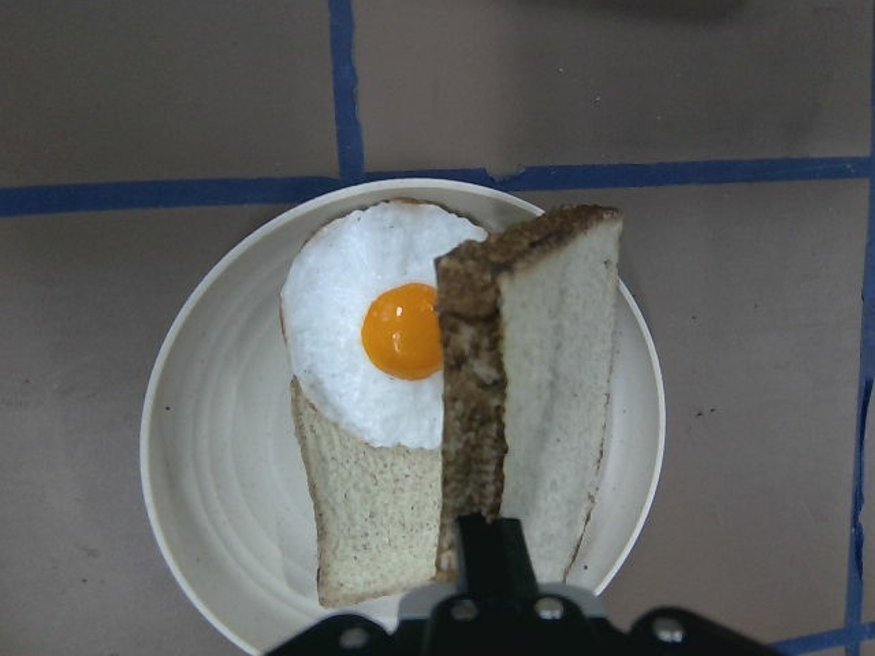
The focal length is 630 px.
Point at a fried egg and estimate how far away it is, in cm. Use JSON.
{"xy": [357, 297], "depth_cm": 22.5}
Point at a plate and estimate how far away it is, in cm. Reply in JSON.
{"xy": [229, 506], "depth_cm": 24.4}
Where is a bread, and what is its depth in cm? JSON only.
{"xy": [527, 294], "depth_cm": 15.0}
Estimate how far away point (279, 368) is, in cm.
24.4
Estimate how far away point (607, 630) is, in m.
0.11
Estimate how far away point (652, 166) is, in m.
0.27
